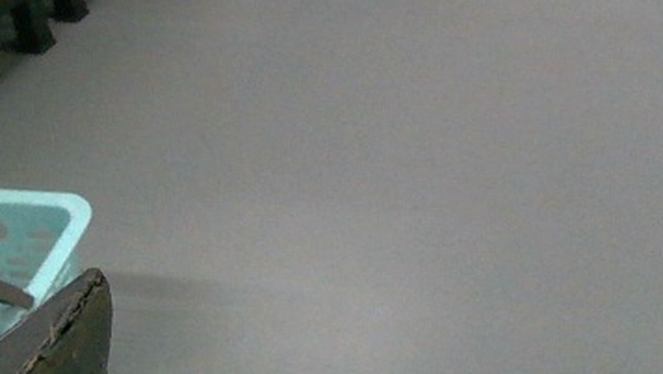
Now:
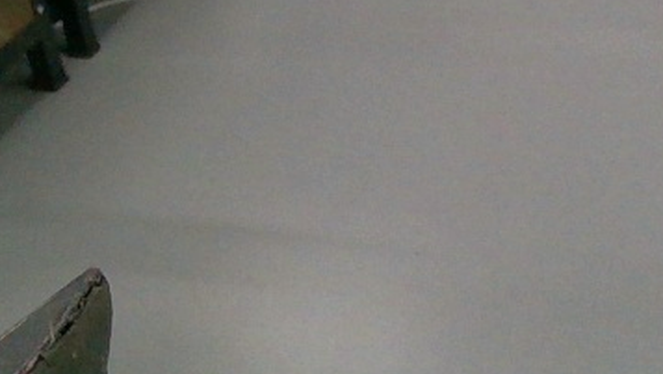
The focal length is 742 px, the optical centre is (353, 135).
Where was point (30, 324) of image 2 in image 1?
on the gripper
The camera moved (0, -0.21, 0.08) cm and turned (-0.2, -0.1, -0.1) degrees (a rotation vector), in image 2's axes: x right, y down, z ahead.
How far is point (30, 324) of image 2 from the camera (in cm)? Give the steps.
Match in image 1: it moves with the camera, so can't triangulate
Estimated depth ≈ 8.5 cm
